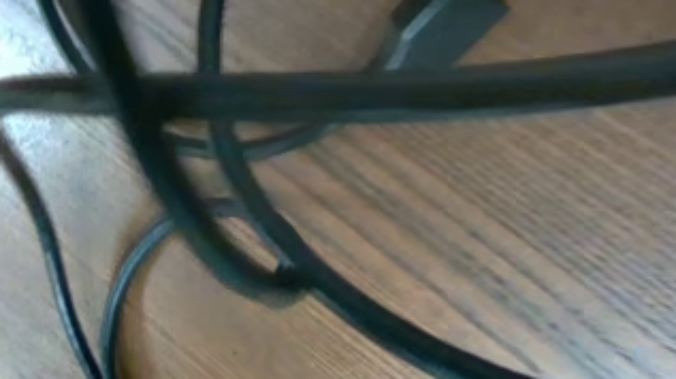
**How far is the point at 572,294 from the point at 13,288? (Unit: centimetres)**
roughly 20.9cm

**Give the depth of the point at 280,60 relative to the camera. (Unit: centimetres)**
roughly 20.3cm

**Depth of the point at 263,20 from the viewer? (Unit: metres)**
roughly 0.203m

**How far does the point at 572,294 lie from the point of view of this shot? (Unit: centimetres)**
roughly 18.5cm

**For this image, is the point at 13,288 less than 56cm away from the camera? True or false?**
true

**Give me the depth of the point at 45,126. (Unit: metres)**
roughly 0.245m

